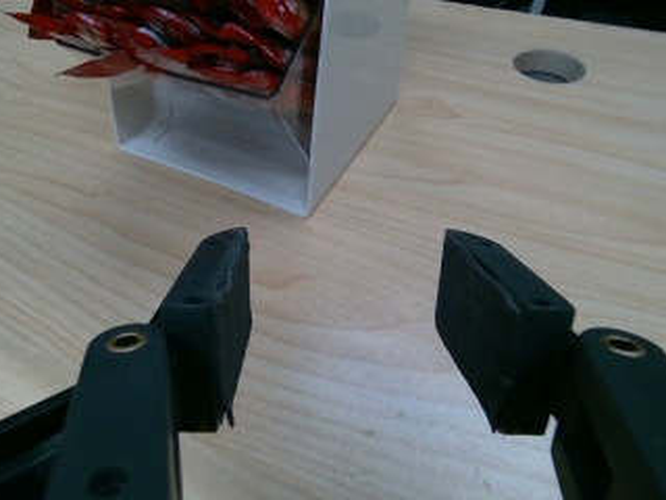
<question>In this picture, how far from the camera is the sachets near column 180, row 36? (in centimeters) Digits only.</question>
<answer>17.0</answer>
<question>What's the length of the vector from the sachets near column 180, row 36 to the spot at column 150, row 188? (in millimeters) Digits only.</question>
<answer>106</answer>
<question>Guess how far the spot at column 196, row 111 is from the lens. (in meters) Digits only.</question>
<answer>0.293</answer>
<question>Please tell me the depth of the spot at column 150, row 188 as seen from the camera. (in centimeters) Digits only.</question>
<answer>25.3</answer>
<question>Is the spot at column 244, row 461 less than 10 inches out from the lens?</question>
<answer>yes</answer>
